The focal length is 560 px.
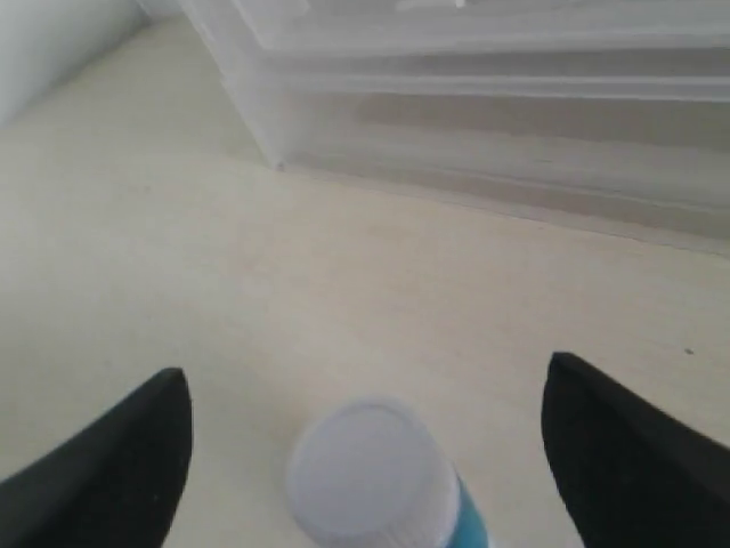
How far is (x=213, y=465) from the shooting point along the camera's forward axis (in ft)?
0.73

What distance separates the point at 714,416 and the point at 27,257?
1.403ft

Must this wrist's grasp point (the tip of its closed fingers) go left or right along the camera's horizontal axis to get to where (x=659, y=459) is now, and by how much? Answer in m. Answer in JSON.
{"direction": "right", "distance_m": 0.042}

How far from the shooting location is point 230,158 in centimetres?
42.0

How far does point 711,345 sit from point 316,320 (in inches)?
6.20

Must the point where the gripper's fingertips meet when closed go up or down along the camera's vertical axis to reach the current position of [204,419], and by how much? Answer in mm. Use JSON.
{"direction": "down", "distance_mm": 41}

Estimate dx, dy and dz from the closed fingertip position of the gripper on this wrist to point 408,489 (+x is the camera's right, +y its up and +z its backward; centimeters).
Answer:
(1.0, -1.8, 0.1)

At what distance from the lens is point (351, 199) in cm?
32.7

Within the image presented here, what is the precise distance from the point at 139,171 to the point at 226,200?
0.12m

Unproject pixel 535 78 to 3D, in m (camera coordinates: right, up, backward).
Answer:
(0.068, 0.068, -0.225)

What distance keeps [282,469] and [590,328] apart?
12.8 centimetres

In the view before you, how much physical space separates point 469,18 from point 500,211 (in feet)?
0.30

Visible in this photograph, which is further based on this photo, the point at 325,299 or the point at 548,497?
the point at 325,299

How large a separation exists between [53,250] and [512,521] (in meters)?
0.36

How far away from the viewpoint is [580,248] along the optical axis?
0.24 meters

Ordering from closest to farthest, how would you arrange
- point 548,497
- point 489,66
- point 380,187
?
1. point 548,497
2. point 489,66
3. point 380,187

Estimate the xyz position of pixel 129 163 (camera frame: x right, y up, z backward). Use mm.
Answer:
(-197, 72, -476)

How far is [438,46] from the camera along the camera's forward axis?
247mm

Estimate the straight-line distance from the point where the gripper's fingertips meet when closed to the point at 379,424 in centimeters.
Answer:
1.6

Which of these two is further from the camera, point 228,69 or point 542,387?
point 228,69

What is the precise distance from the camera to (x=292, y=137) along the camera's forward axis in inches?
15.17

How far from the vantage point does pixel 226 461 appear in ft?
0.73

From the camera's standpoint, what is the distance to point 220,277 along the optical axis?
1.034 ft

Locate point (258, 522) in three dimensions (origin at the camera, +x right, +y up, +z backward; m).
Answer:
(-0.037, -0.096, -0.200)

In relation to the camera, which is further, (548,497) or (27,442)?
(27,442)

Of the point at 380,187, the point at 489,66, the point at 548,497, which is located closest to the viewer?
the point at 548,497

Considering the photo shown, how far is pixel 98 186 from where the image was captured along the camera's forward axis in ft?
1.52
